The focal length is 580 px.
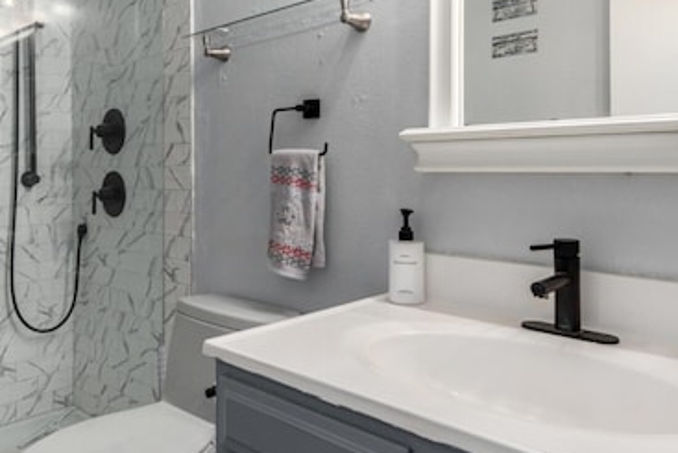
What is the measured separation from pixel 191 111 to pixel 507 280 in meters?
1.18

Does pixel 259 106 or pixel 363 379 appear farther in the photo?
pixel 259 106

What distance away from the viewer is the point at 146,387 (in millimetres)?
2124

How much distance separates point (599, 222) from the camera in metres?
1.16

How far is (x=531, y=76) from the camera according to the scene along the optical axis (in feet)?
3.99

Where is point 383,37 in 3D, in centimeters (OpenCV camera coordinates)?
(11, -46, 140)

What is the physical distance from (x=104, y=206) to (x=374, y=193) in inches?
45.8

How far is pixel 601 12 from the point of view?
113 centimetres

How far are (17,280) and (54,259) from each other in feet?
0.51

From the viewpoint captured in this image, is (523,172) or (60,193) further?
(60,193)

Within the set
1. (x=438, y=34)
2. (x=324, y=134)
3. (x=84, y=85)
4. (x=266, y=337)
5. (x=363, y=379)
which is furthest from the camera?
(x=84, y=85)

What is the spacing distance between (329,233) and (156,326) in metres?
0.92

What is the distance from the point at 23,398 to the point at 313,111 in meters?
1.66

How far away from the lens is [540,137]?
1158 millimetres

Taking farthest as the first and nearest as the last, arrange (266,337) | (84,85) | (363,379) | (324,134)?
1. (84,85)
2. (324,134)
3. (266,337)
4. (363,379)

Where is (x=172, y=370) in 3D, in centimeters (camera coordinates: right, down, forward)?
(-50, 43, 172)

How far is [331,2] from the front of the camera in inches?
58.2

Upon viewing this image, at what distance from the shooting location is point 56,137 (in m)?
2.05

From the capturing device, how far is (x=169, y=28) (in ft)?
6.44

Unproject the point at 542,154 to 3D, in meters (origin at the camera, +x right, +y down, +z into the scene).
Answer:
(0.38, -0.14, 1.16)

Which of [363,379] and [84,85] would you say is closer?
[363,379]

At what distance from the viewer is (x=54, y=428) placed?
223 centimetres

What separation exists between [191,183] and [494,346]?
119 centimetres
